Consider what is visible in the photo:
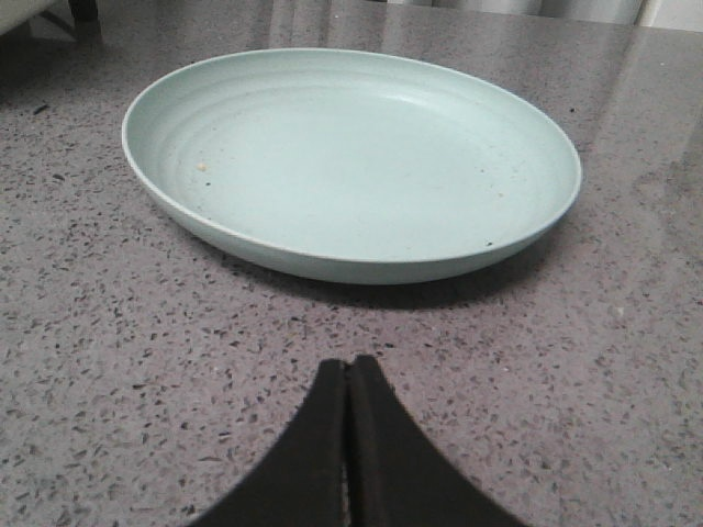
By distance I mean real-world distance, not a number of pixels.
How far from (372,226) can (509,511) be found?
0.121 meters

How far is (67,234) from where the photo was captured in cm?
20.7

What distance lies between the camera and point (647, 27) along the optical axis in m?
0.555

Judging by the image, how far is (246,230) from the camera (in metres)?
0.216

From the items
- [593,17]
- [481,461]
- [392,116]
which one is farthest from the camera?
[593,17]

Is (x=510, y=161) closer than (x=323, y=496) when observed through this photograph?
No

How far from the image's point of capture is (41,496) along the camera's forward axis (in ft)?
0.429

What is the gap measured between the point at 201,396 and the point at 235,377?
1.1cm

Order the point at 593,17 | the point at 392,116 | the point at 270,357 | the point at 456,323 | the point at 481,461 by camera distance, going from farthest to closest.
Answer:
1. the point at 593,17
2. the point at 392,116
3. the point at 456,323
4. the point at 270,357
5. the point at 481,461

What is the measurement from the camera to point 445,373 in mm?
173

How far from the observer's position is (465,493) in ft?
0.218

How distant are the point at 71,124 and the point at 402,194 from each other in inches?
6.72

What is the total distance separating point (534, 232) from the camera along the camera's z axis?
0.192 metres

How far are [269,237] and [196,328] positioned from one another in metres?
0.052

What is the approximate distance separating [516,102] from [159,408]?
0.232 metres

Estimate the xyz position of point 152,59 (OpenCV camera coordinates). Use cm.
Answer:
(-12.8, -12.5, 35.5)

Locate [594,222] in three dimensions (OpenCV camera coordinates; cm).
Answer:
(11.4, -1.3, 25.2)

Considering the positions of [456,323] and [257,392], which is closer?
[257,392]

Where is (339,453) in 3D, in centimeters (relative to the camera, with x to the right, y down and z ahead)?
(-0.1, 2.9, 7.7)

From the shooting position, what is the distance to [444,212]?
240mm

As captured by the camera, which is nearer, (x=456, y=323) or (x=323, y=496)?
(x=323, y=496)

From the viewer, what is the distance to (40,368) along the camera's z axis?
15.9 cm

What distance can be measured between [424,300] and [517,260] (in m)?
0.050
